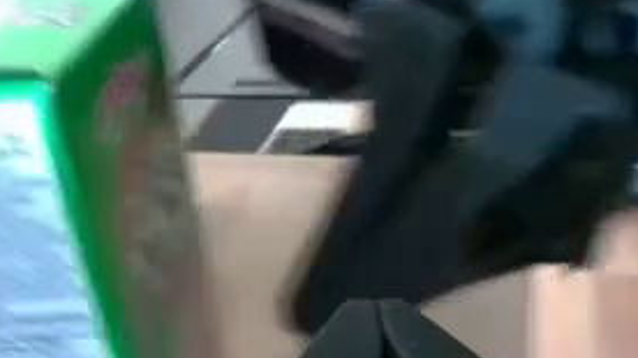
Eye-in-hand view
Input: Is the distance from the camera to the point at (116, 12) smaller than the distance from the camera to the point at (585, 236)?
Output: Yes
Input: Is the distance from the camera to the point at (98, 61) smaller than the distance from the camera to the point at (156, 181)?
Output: Yes
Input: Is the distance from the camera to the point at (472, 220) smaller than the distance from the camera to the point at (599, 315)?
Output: Yes
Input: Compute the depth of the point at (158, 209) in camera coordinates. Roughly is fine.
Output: 17 cm
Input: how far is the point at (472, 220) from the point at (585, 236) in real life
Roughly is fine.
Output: 4 cm
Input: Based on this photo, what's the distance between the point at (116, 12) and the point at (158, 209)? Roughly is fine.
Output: 5 cm
